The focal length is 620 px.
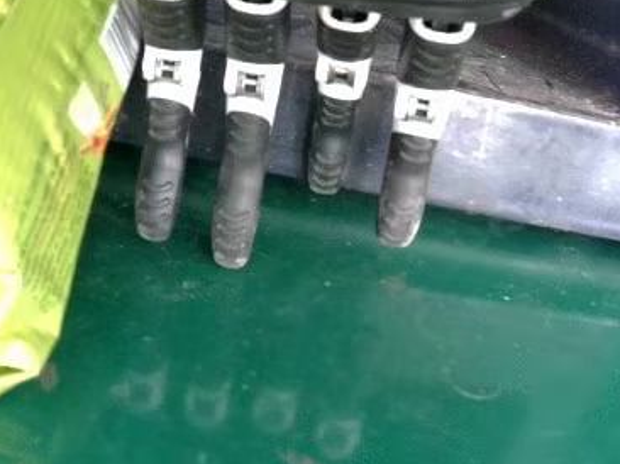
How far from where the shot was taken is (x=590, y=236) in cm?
18.2

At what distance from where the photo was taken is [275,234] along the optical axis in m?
0.17

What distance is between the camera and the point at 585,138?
0.17 m

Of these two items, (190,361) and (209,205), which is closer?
(190,361)

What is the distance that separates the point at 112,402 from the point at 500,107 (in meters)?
0.13

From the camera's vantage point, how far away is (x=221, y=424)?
0.366 feet

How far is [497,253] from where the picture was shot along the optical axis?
0.18 metres

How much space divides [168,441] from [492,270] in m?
0.10

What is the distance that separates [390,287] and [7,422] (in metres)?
0.09

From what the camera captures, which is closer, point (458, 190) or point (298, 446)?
point (298, 446)

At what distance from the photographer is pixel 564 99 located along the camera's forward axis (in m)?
0.18

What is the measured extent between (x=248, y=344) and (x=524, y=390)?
2.39 inches

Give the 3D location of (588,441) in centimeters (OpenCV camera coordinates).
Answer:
(5.7, 4.5, 11.9)

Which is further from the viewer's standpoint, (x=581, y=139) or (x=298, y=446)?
(x=581, y=139)

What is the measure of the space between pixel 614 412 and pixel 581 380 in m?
0.01

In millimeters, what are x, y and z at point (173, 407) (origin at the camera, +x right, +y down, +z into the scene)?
(-25, 33, 113)

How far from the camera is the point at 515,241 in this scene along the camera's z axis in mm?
181

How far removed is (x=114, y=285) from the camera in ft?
0.46

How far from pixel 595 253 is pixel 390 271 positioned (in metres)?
0.07

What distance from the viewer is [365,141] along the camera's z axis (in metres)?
0.18

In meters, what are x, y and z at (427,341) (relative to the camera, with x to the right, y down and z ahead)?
(0.027, 0.025, 0.141)
